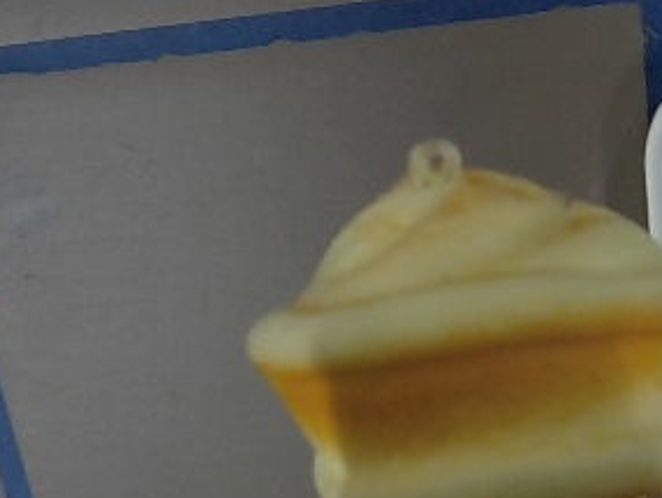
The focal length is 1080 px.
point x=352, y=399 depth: 5 inches.
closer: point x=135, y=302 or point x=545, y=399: Point x=545, y=399.
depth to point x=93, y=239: 14 inches.
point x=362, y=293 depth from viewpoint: 5 inches.
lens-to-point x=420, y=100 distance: 13 inches.
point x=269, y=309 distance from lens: 15 inches.
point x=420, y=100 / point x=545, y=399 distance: 9 inches.
